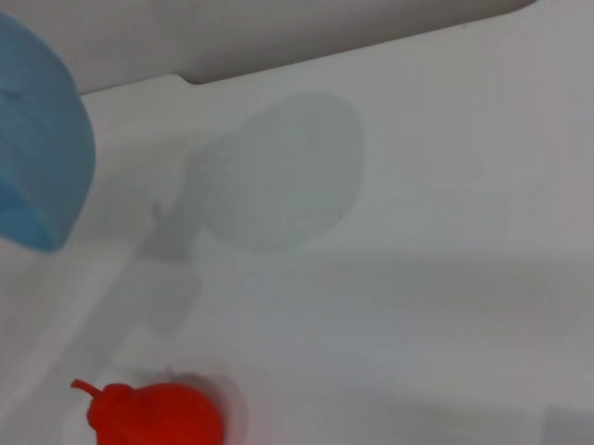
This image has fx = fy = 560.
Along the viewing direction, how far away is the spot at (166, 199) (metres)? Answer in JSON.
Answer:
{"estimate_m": 0.500}
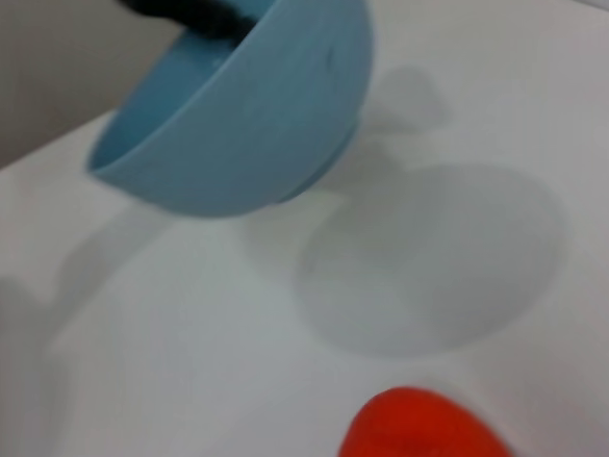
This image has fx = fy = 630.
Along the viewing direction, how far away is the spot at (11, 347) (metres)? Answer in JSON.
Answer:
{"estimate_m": 0.438}
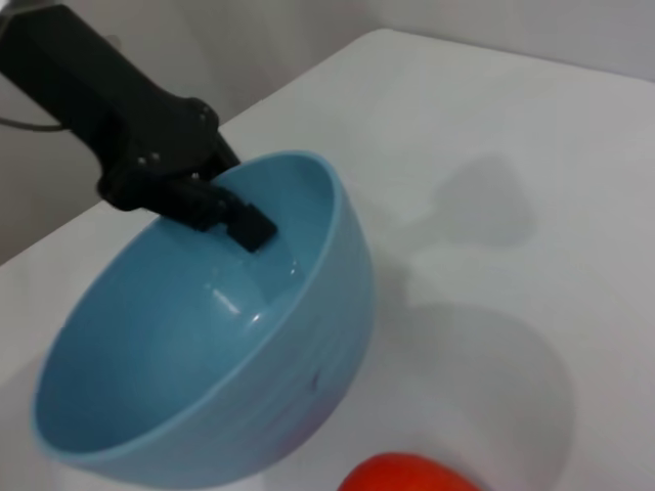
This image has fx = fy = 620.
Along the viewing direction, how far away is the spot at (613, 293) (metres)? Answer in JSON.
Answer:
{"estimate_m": 0.309}
